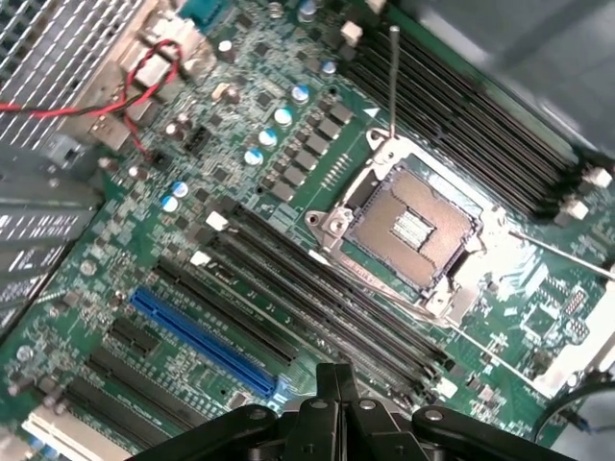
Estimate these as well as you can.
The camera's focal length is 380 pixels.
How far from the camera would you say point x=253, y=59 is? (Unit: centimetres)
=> 20.2 centimetres
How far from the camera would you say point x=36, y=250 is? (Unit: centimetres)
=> 17.7 centimetres
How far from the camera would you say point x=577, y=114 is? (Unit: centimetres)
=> 19.0 centimetres
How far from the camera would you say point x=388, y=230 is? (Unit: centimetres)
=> 20.7 centimetres
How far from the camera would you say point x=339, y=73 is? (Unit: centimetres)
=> 20.3 centimetres
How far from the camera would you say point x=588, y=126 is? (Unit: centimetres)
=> 19.2 centimetres
